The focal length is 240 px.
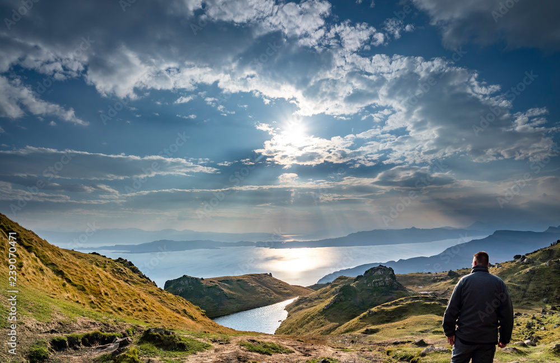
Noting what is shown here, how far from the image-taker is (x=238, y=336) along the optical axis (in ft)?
124

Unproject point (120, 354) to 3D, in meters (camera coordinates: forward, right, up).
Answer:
(18.25, -12.31, -13.41)

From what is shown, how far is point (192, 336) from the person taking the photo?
103ft

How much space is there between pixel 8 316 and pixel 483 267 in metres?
30.4

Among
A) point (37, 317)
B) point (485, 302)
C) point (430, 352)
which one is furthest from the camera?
point (430, 352)

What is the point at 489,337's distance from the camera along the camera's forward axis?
9141 mm

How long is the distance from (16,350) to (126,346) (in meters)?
7.72

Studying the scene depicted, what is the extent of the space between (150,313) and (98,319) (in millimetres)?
31130

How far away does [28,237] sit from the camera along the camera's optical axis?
123 ft

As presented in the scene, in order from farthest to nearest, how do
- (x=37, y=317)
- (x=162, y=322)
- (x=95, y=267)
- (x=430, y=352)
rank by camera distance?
(x=95, y=267) → (x=162, y=322) → (x=430, y=352) → (x=37, y=317)

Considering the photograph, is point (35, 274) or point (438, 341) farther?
point (438, 341)

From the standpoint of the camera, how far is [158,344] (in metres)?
24.1

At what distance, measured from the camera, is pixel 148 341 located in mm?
24406

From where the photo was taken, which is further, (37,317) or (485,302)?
(37,317)

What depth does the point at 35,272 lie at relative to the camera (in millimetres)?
31016

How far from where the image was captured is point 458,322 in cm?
973

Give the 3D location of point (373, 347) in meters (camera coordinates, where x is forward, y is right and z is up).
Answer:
(46.28, 18.27, -32.48)

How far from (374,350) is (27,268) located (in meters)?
52.6

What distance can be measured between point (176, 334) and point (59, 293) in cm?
1764

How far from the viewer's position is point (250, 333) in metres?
64.0

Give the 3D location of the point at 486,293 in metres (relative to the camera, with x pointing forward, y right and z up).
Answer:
(9.21, 8.05, -4.37)

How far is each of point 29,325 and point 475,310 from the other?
28.8 metres

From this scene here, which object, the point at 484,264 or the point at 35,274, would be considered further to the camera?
the point at 35,274
